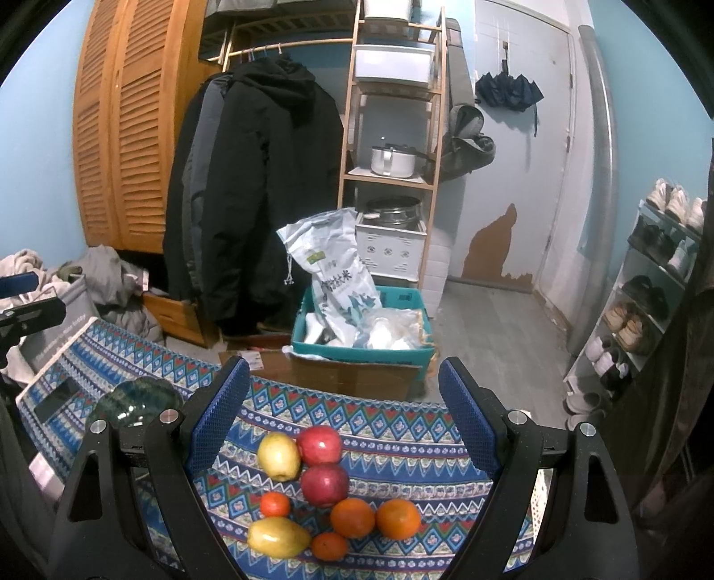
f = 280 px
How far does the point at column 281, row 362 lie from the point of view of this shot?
87.7 centimetres

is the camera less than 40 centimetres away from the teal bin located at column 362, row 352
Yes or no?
no

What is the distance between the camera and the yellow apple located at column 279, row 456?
32.5 centimetres

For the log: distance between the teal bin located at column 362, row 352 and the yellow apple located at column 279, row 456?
34.9 centimetres

